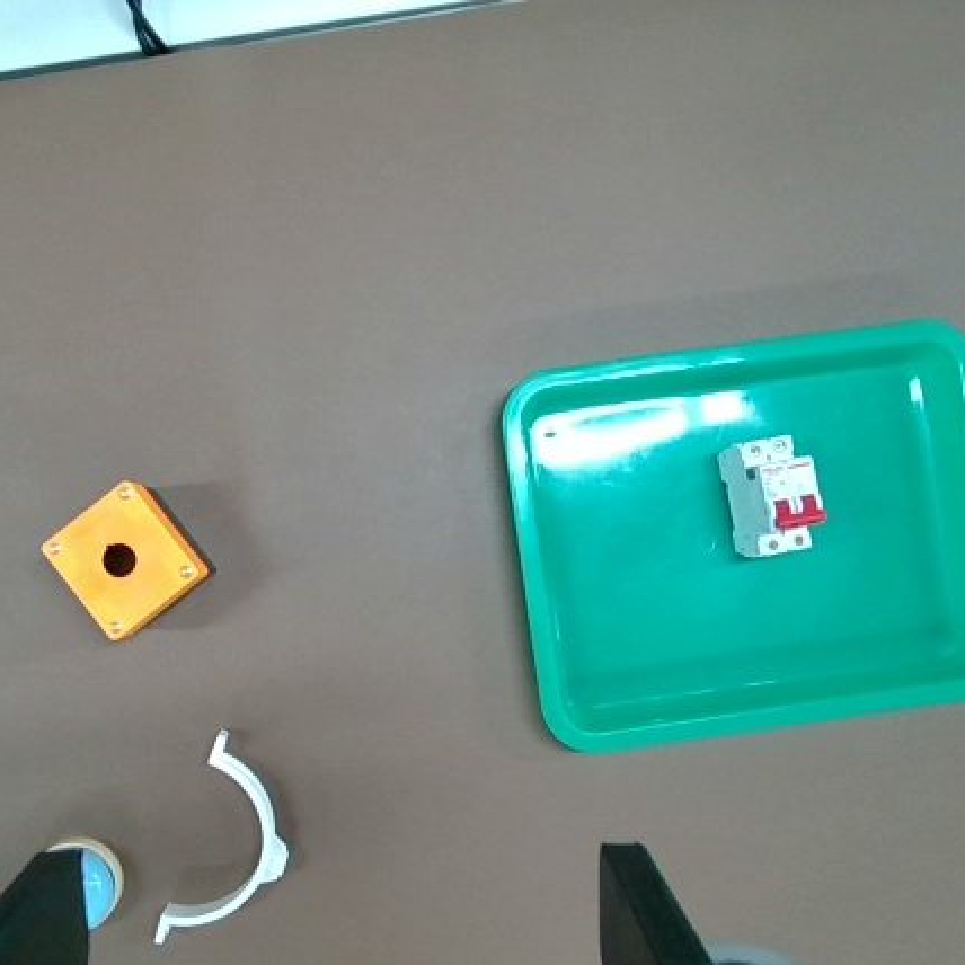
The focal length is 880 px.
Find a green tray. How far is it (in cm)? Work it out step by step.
Position in the image: (668, 636)
Edge pixels: (732, 345), (785, 722)
Apparent size = √((785 - 732)² + (722 - 345)²) = 381 px
Physical size ≈ 26.2 cm
Distance from the camera = focal length · physical size / apparent size = 880 · 26.2 / 381 = 60.5 cm
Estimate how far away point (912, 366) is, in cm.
61.9
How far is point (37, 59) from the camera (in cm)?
61.8
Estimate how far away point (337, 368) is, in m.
0.622
